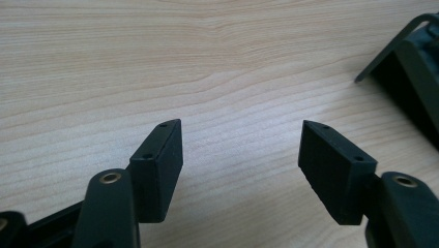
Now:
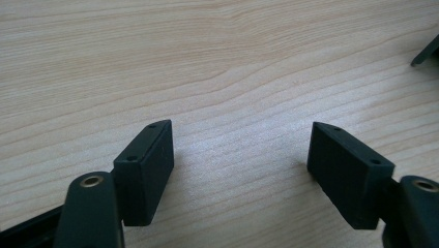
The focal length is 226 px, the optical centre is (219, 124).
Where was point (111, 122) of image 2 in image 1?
[107, 113]
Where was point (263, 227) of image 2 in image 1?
[237, 203]
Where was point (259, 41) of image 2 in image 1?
[238, 52]
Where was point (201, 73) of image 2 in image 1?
[188, 76]
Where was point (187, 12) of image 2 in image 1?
[176, 19]
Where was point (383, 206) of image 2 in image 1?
on the gripper
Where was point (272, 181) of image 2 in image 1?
[246, 167]
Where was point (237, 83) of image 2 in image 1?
[219, 86]
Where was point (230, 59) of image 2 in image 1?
[213, 65]
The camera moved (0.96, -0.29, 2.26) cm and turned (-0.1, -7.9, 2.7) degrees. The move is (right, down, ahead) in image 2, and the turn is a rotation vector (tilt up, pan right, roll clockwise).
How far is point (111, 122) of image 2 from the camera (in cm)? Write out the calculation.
Match in image 1: (107, 113)
Lens distortion: small
Without the rotation = (107, 113) rotated by (0.1, 7.9, -2.7) degrees = (143, 118)
Shift in x = 143 - 111 = 32 px
Pixels from centre = 143 - 219 = -76 px
Depth = (focal length * move right - pixels from centre * move ahead) / shift = (226 * 0.96 - (-76) * 2.26) / 32 = (216.96 - (-171.76)) / 32 = 388.72 / 32 = 12.1 cm
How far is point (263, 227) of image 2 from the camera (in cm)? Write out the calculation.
Match in image 1: (237, 203)
Lens distortion: small
Without the rotation = (237, 203) rotated by (0.1, 7.9, -2.7) degrees = (273, 203)
Shift in y = 203 - 227 = -24 px
Pixels from centre = 203 - 124 = 79 px
Depth = (focal length * move down - pixels from centre * move ahead) / shift = (226 * (-0.29) - 79 * 2.26) / (-24) = (-65.54 - 178.54) / (-24) = -244.08 / (-24) = 10.2 cm
